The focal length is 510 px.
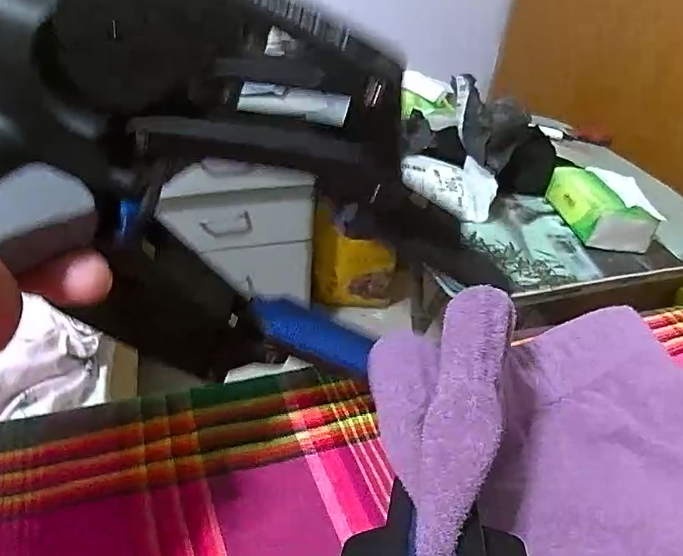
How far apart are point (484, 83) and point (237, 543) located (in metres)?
1.63

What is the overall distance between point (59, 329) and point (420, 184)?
496mm

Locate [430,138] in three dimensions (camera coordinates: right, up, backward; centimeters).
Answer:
(11.7, 19.6, -69.0)

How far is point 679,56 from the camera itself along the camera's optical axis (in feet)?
2.69

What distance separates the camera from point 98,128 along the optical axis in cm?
11.4

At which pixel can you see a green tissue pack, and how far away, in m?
(600, 209), 0.546 m

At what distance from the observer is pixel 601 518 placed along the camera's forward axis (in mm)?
124

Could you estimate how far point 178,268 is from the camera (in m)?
0.16

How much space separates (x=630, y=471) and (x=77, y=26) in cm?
19.5

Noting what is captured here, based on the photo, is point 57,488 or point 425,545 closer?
point 425,545

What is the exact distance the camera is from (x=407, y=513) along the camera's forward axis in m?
0.10

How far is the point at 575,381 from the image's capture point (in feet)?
0.52

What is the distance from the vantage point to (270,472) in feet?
0.53

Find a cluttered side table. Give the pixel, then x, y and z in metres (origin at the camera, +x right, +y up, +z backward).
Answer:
(609, 261), at (0.309, 0.026, -0.545)

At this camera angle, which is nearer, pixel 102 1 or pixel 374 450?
pixel 102 1

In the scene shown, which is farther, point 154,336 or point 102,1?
point 154,336

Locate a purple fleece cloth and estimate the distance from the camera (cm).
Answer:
(675, 501), 12.5 cm

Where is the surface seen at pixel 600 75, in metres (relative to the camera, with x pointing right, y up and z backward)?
(0.589, 0.510, -1.056)

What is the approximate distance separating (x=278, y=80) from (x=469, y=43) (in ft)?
5.07

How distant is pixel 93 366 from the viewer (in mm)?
590
